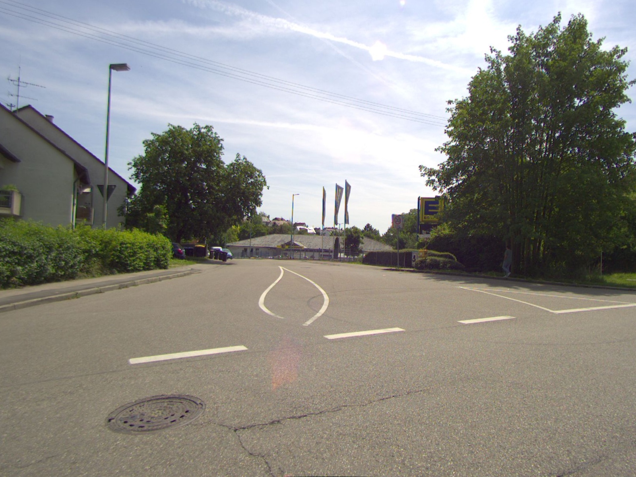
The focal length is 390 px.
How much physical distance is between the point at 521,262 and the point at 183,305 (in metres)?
21.3

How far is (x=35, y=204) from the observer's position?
2529cm

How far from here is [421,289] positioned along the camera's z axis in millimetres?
12657

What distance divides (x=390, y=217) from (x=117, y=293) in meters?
18.1

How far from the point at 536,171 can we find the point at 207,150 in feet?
84.0

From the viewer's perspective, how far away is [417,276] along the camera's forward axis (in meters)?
17.3

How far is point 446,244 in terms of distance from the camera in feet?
106

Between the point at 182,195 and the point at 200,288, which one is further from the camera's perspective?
the point at 182,195

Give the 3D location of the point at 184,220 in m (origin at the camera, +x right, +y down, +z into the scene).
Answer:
(-11.51, -1.47, 34.26)

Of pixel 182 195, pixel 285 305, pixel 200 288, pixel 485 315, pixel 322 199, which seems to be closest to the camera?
pixel 485 315

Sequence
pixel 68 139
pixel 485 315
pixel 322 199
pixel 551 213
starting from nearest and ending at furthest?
pixel 485 315, pixel 551 213, pixel 68 139, pixel 322 199

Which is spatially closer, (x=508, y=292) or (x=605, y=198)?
(x=508, y=292)

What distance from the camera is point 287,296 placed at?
10542 mm

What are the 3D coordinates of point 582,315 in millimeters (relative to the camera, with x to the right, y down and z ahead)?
(5896, 1659, 8511)

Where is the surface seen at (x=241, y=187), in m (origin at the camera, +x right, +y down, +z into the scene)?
(-6.72, -4.34, 34.66)

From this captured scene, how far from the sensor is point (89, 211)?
30674 millimetres

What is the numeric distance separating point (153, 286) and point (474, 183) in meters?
18.8

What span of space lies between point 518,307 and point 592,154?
18995mm

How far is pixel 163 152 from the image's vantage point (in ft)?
110

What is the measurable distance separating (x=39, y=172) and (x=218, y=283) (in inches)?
746

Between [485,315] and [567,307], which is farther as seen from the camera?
[567,307]

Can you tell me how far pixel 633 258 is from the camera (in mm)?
34861

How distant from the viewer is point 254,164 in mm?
36016
